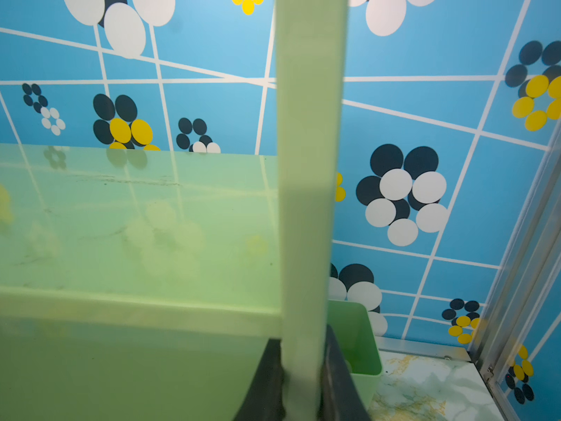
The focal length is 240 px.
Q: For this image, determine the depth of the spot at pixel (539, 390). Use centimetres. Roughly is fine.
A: 28 centimetres or so.
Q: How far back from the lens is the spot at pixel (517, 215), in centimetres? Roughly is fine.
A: About 28 centimetres from the camera.
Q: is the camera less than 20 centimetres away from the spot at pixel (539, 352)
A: No.
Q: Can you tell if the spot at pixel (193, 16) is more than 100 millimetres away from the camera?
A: Yes.
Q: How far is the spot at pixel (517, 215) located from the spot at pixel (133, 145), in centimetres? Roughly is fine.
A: About 54 centimetres.
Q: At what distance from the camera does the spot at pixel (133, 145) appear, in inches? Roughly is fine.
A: It's roughly 14 inches from the lens.
